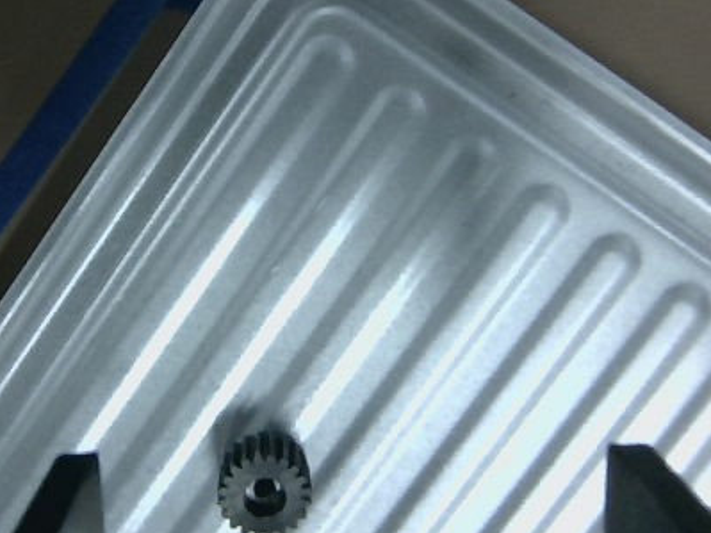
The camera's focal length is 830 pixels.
what correction lines the end effector up with the gear? horizontal and vertical
Reply in plain English.
=> Just 1.6 cm left and 1.4 cm down.
Please estimate the fingertips' distance from the ribbed silver metal tray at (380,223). Reply in plain English.
=> 5.5 cm.
The gear — how far ahead of the fingertips along the approach axis? Reply in plain English.
=> The gear is 2.3 cm ahead.
